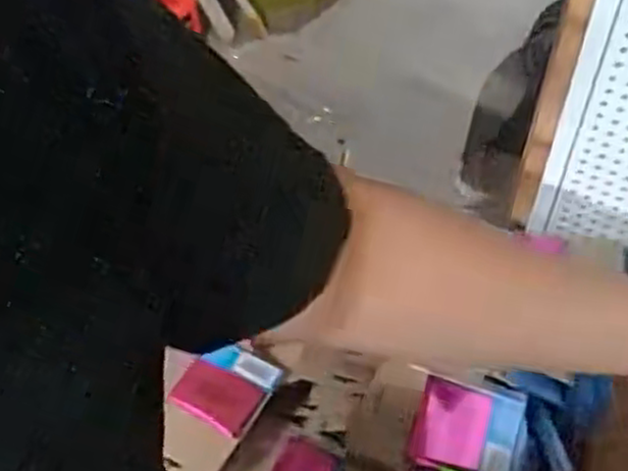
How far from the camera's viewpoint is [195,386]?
796 millimetres

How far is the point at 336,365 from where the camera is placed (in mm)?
793

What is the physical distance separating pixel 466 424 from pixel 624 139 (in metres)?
0.33

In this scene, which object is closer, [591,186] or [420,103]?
[591,186]

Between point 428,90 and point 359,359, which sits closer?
point 359,359

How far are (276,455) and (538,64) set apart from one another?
105.2 cm

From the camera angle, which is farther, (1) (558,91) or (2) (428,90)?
(2) (428,90)

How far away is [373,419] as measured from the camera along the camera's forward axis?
775 millimetres

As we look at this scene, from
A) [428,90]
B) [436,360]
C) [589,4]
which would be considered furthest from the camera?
[428,90]

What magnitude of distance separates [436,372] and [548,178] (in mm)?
265

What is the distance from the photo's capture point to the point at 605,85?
72.1cm

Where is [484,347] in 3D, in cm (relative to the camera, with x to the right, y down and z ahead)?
(16.9, 11.1, 73.9)

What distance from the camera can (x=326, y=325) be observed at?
0.79 meters

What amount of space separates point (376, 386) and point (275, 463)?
135 millimetres

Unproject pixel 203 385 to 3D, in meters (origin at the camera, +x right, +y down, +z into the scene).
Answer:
(-0.117, 0.159, 0.793)

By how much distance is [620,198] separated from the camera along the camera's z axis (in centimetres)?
80.3

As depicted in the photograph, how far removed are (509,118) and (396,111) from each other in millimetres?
268

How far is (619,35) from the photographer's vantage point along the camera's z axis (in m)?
0.67

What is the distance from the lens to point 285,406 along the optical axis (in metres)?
0.81

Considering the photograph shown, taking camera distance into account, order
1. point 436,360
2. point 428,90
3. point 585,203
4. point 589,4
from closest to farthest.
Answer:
1. point 589,4
2. point 436,360
3. point 585,203
4. point 428,90

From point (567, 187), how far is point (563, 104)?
0.10 meters

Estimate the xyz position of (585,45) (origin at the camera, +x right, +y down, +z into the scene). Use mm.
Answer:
(257, -179, 708)

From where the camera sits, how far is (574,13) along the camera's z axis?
2.291 ft
